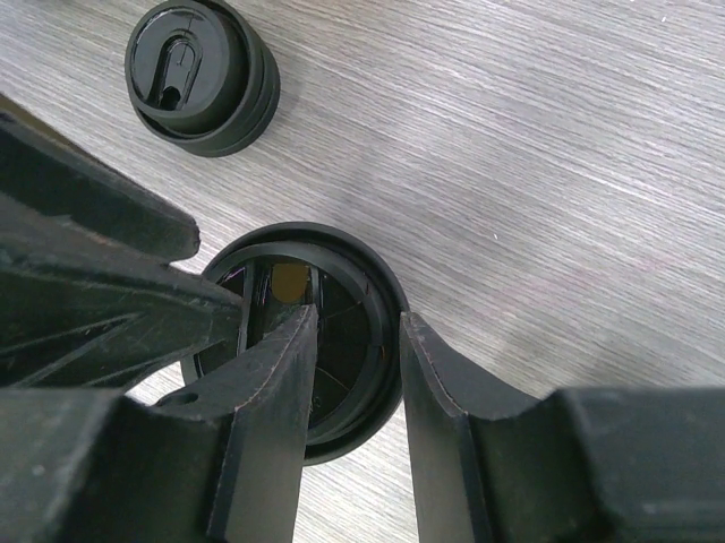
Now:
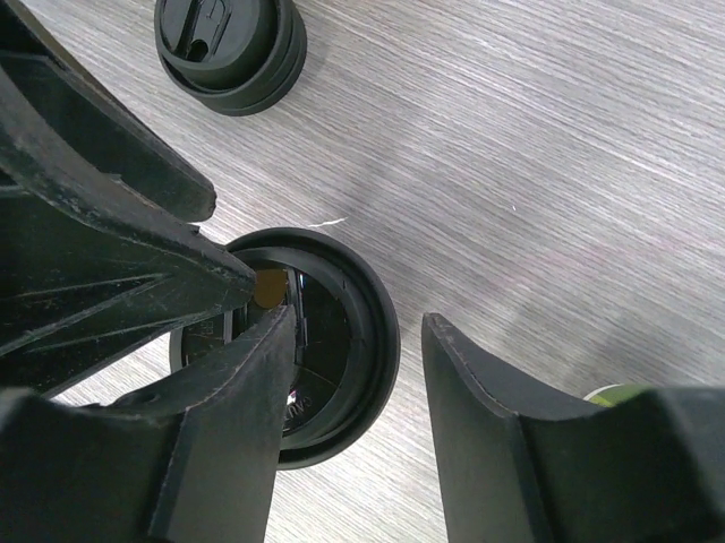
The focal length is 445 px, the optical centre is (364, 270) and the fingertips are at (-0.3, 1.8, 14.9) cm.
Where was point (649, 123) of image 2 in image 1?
[623, 146]
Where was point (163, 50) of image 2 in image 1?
[136, 100]
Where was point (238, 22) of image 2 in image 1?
[209, 67]
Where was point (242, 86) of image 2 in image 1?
[218, 130]
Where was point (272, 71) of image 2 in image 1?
[247, 113]
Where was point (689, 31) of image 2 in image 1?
[654, 53]
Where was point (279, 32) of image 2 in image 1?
[250, 74]
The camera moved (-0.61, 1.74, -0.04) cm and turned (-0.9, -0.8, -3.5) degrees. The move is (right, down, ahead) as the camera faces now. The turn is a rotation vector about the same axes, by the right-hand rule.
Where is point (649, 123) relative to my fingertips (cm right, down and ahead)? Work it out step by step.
Same point in image 1: (623, 146)
Lens distortion: small
With the camera's turn undone = (623, 146) rotated by (0.9, 0.8, 3.5) degrees = (640, 154)
Disparity in y = 154 − 123 = 31 px
Pixels from centre = 154 − 270 = -116 px
Depth = (focal length × move down − pixels from centre × move ahead) ÷ disparity = (445 × 1.74 − (-116) × (-0.04)) ÷ 31 = (774.3 − 4.64) ÷ 31 = 769.66 ÷ 31 = 24.8 cm
Right of the camera ≈ 16.1 cm
Down from the camera ≈ -8.3 cm
Offset = (right, down, depth) − fingertips = (16.1, -8.3, 24.8) − (-0.3, 1.8, 14.9) = (16.4, -10.1, 9.9) cm
Would the fingertips close on that exact spot? no
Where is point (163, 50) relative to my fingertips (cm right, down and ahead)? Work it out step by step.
Same point in image 1: (136, 100)
Lens distortion: small
With the camera's turn undone = (136, 100) rotated by (0.9, 0.8, 3.5) degrees = (153, 80)
Disparity in y = 80 − 50 = 30 px
Pixels from centre = 80 − 270 = -190 px
Depth = (focal length × move down − pixels from centre × move ahead) ÷ disparity = (445 × 1.74 − (-190) × (-0.04)) ÷ 30 = (774.3 − 7.6) ÷ 30 = 766.7 ÷ 30 = 25.6 cm
Right of the camera ≈ -11.6 cm
Down from the camera ≈ -12.9 cm
Offset = (right, down, depth) − fingertips = (-11.6, -12.9, 25.6) − (-0.3, 1.8, 14.9) = (-11.3, -14.7, 10.7) cm
Would the fingertips close on that exact spot? no
